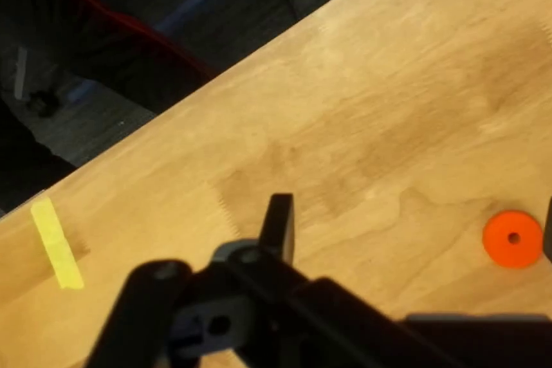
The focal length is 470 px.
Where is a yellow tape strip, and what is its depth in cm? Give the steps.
Position in the image: (58, 250)
Edge pixels: (38, 200), (73, 288)
Span in pixels = sqrt((73 - 38)**2 + (288 - 200)**2) = 95 px
Actual span ~ 8.7 cm
Depth = focal length * actual span / span in pixels = 470 * 8.7 / 95 = 43.0 cm
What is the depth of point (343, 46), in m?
0.360
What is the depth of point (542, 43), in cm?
32.1
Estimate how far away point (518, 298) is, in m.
0.316
